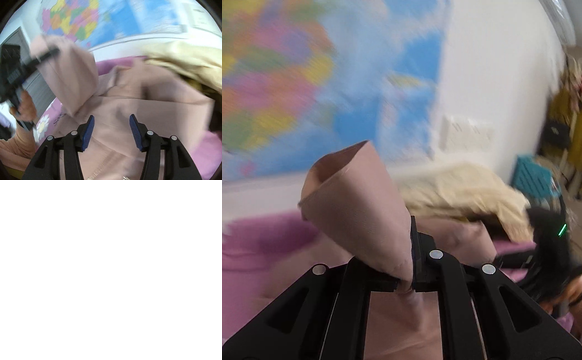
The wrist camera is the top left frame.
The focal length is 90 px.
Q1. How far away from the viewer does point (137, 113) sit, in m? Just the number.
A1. 0.167

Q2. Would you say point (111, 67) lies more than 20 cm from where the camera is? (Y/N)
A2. Y

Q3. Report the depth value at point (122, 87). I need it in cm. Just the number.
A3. 24.5

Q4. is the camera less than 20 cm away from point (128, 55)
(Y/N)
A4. N

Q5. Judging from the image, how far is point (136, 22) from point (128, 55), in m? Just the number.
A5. 0.163

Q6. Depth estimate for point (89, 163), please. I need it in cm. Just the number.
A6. 13.0

